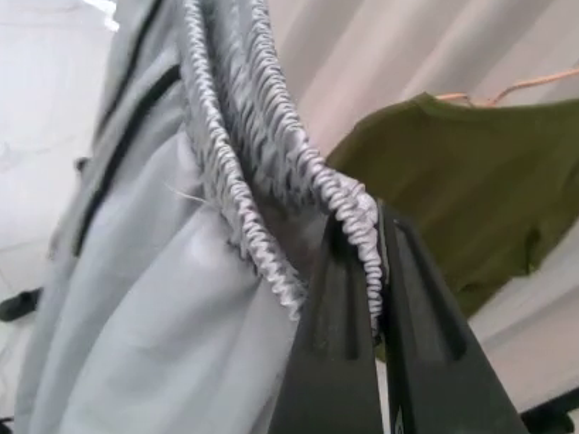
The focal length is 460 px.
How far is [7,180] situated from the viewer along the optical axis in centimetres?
119.6

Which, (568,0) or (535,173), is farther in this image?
(568,0)

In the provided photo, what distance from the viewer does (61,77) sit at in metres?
1.51

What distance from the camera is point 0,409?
88.3 cm

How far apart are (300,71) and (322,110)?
0.13 metres

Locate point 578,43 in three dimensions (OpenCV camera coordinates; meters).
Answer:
(0.614, -0.372, 0.931)

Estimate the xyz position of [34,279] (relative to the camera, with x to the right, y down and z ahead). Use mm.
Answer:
(-571, 141, 1070)

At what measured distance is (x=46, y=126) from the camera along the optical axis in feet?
4.44

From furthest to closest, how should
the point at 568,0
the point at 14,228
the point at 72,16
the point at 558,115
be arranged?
the point at 72,16 → the point at 14,228 → the point at 568,0 → the point at 558,115

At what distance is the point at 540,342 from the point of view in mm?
1157

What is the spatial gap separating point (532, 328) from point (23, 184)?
136.6 centimetres

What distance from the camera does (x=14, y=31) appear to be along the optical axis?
1537 mm

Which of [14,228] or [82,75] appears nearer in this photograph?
[14,228]

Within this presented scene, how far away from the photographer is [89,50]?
1.65m

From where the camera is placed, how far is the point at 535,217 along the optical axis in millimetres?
506

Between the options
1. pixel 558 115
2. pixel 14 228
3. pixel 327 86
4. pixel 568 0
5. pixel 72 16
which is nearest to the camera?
pixel 558 115

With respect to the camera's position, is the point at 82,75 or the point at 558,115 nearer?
the point at 558,115

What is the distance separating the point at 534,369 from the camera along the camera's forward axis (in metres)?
1.19

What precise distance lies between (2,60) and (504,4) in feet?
4.62

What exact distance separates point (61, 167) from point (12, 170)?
11.6 centimetres

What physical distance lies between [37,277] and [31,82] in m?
0.68

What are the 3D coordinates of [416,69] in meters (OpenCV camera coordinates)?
(0.335, -0.388, 1.193)

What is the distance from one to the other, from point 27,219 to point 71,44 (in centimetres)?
76.5
